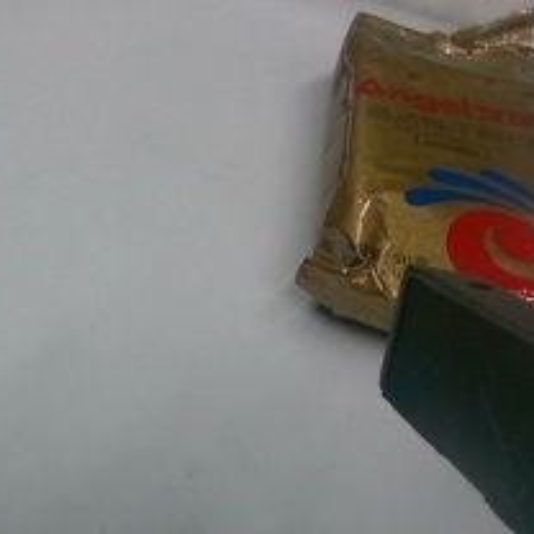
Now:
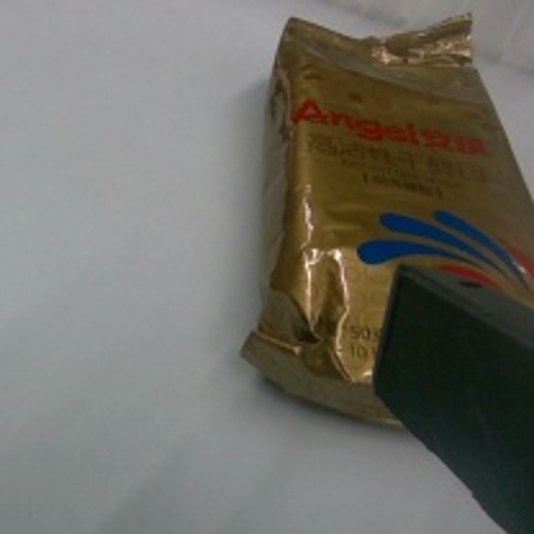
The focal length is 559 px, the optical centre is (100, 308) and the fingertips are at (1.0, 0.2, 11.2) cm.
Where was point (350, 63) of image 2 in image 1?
[413, 50]
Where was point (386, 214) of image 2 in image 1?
[434, 169]
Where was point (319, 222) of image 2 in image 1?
[371, 172]
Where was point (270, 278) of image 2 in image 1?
[325, 217]
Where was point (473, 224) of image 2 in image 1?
[517, 180]
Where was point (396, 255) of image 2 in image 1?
[440, 200]
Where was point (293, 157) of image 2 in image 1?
[352, 123]
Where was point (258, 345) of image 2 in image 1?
[310, 269]
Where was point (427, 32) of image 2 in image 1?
[492, 25]
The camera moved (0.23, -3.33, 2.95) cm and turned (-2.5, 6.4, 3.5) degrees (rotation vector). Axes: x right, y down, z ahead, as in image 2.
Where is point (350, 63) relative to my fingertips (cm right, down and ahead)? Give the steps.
In image 1: (413, 50)
Lens distortion: small
Corrected for the turn = (413, 50) rotated by (2.5, -6.4, -3.5) degrees = (325, 18)
Shift in y = 18 - 63 = -45 px
Pixels from centre = 18 - 308 = -290 px
Depth = (focal length · move down - pixels from centre · move ahead) / shift = (559 · (-3.33) - (-290) · 2.95) / (-45) = (-1861.47 - (-855.5)) / (-45) = -1005.97 / (-45) = 22.4 cm
Right of the camera = (x - centre x) · depth / focal length = (350 - 100) · 22.4 / 559 = 10.0 cm
Down from the camera = (y - centre y) · depth / focal length = (63 - 308) · 22.4 / 559 = -9.8 cm
Offset = (right, down, depth) - fingertips = (10.0, -9.8, 22.4) - (1.0, 0.2, 11.2) = (9.0, -10.0, 11.2) cm
Is that point where the fingertips would close? no
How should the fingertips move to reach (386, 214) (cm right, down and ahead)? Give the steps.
In image 1: (434, 169)
Lens distortion: small
Corrected for the turn = (434, 169) rotated by (2.5, -6.4, -3.5) degrees = (349, 134)
Shift in y = 134 - 214 = -80 px
Pixels from centre = 134 - 308 = -174 px
Depth = (focal length · move down - pixels from centre · move ahead) / shift = (559 · (-3.33) - (-174) · 2.95) / (-80) = (-1861.47 - (-513.3)) / (-80) = -1348.17 / (-80) = 16.9 cm
Right of the camera = (x - centre x) · depth / focal length = (386 - 100) · 16.9 / 559 = 8.6 cm
Down from the camera = (y - centre y) · depth / focal length = (214 - 308) · 16.9 / 559 = -2.8 cm
Offset = (right, down, depth) - fingertips = (8.6, -2.8, 16.9) - (1.0, 0.2, 11.2) = (7.6, -3.0, 5.7) cm
Is that point where the fingertips would close? no
